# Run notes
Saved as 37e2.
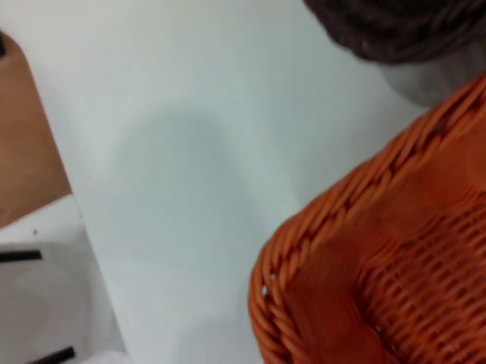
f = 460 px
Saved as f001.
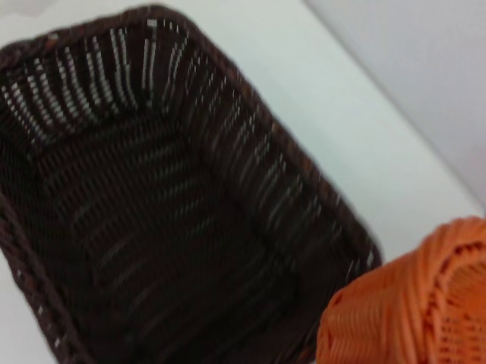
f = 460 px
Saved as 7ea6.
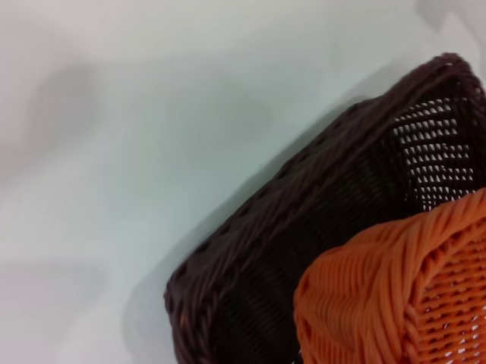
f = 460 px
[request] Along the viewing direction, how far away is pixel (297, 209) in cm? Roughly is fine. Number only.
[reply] 27
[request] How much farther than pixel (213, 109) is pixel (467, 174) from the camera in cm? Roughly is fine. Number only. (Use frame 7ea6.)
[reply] 7
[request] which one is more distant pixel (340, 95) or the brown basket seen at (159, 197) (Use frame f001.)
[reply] pixel (340, 95)
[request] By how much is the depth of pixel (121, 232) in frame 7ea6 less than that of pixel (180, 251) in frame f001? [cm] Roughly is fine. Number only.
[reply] 9
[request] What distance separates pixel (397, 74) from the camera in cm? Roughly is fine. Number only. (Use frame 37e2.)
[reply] 26
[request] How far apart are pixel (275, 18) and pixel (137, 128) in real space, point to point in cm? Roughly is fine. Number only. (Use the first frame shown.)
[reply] 11
